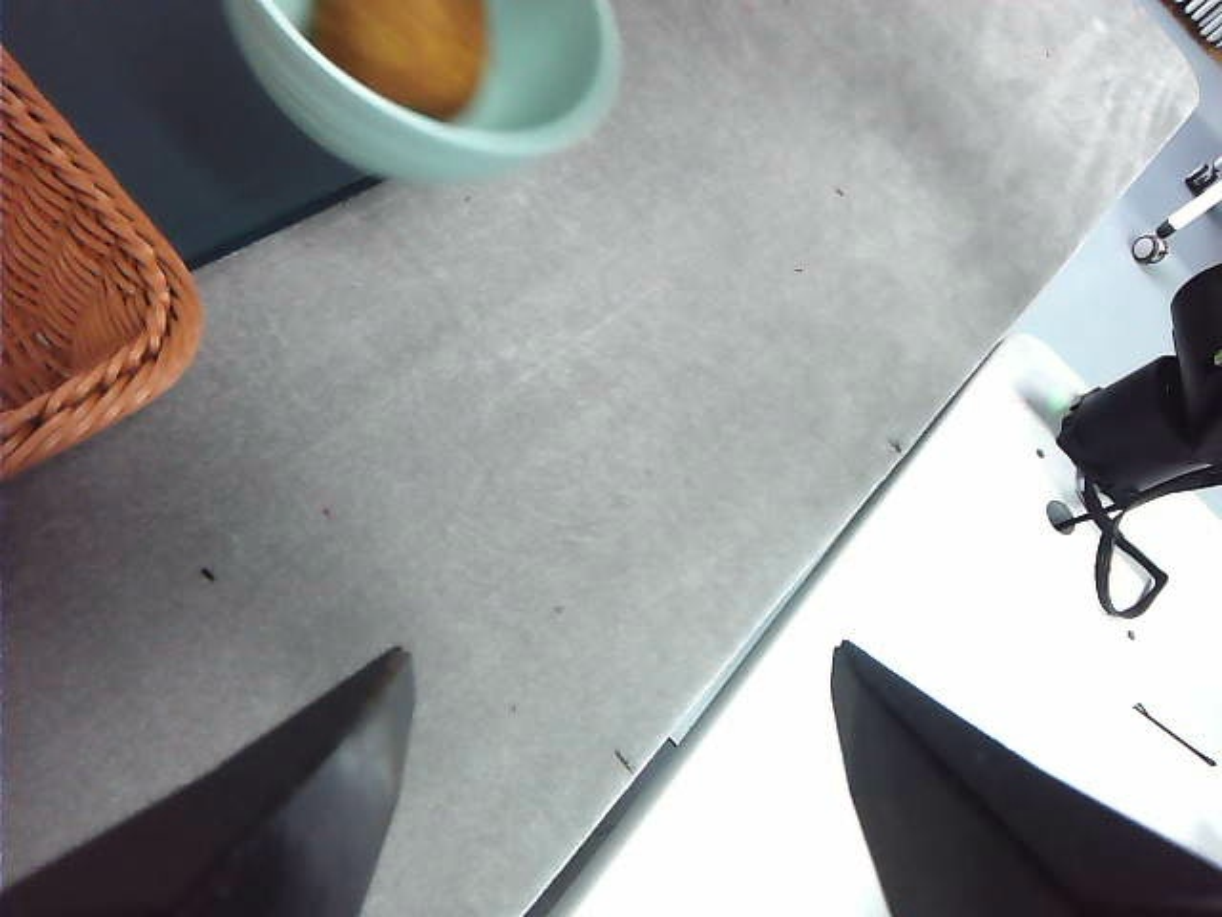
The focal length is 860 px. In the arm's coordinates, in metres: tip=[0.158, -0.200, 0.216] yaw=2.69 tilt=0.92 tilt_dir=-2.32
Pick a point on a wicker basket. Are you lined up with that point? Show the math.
Wicker basket: pixel (100, 300)
Spot straight below the gripper: (409, 824)
Gap right in the image: about -0.119 m
Gap up in the image: about 0.137 m
Image right, in the arm's axes = (cos(yaw), sin(yaw)) = (cos(2.69), sin(2.69)) = (-0.900, 0.436)
Image up, in the arm's axes = (-sin(yaw), cos(yaw)) = (-0.436, -0.900)
Move = gap right * image right + gap up * image up = -0.119 * (-0.900, 0.436) + 0.137 * (-0.436, -0.900) = (0.047, -0.175) m
Goal = tip + move = (0.158, -0.200) + (0.047, -0.175) = (0.205, -0.375) m
Distance to move = sqrt(0.047^2 + (-0.175)^2) = 0.181 m
Lined up (within 0.02 m)? 0.181 >= 0.02, so no
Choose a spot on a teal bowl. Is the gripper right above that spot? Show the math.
Teal bowl: pixel (548, 85)
Spot straight below the gripper: (409, 824)
Gap right in the image: about 0.015 m
Gap up in the image: about 0.292 m
Image right, in the arm's axes = (cos(yaw), sin(yaw)) = (cos(2.69), sin(2.69)) = (-0.900, 0.436)
Image up, in the arm's axes = (-sin(yaw), cos(yaw)) = (-0.436, -0.900)
Move = gap right * image right + gap up * image up = 0.015 * (-0.900, 0.436) + 0.292 * (-0.436, -0.900) = (-0.141, -0.256) m
Goal = tip + move = (0.158, -0.200) + (-0.141, -0.256) = (0.017, -0.456) m
Distance to move = sqrt((-0.141)^2 + (-0.256)^2) = 0.292 m
Lined up (within 0.02 m)? 0.292 >= 0.02, so no
